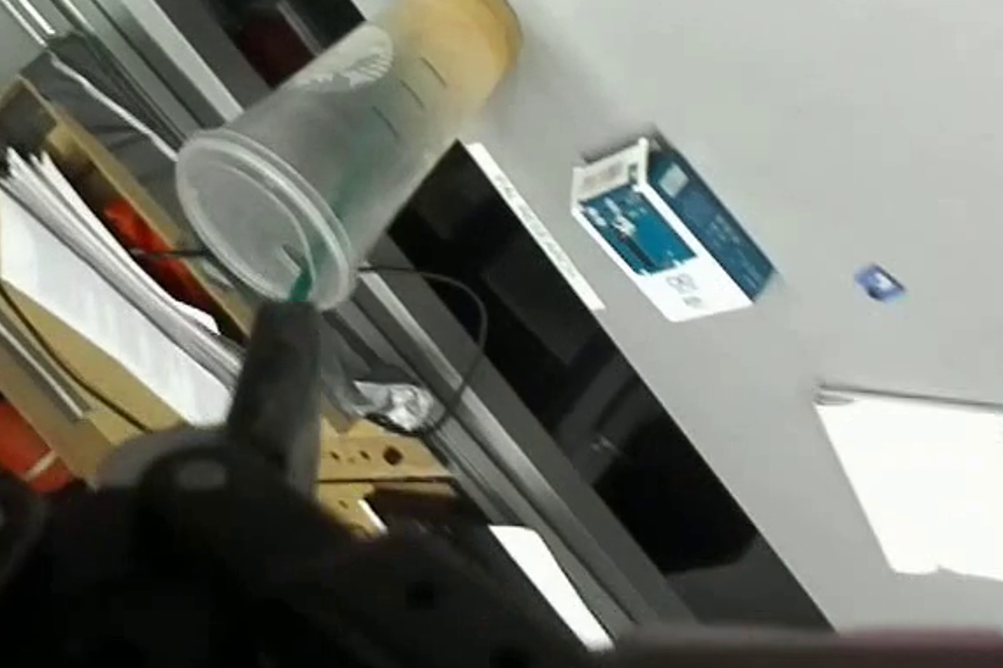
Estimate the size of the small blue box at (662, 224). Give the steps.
Actual size ≈ 11.0 cm
Edges: (602, 156), (737, 310)
Size in pixels = √((737 − 602)² + (310 − 156)²) = 205 px
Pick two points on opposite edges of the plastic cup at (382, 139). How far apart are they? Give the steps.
Actual size ≈ 19.5 cm
Edges: (213, 255), (522, 44)
Size in pixels = √((522 − 213)² + (255 − 44)²) = 374 px
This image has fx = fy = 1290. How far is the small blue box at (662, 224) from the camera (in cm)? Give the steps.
Depth = focal length × actual size ÷ size in pixels = 1290 × 11.0 ÷ 205 = 69.2 cm
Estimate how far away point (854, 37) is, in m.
0.54
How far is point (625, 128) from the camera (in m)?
0.66
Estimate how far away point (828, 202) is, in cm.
61.2
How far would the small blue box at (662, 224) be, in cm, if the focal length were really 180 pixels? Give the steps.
Depth = focal length × actual size ÷ size in pixels = 180 × 11.0 ÷ 205 = 9.7 cm
